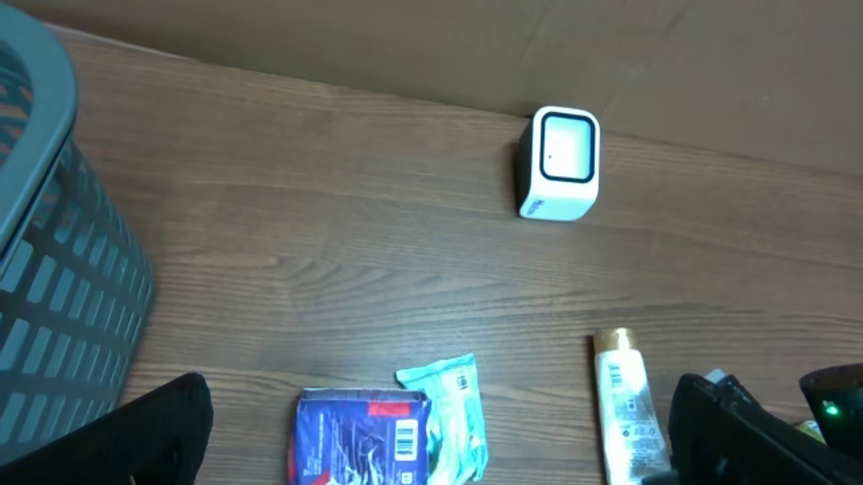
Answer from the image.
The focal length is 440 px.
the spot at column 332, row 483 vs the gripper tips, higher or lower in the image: lower
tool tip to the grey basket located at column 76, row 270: 30.3 cm
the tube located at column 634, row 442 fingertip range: 44.7 cm
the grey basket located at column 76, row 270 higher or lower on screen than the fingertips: higher
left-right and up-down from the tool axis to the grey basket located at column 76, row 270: left 23.6 cm / down 6.9 cm
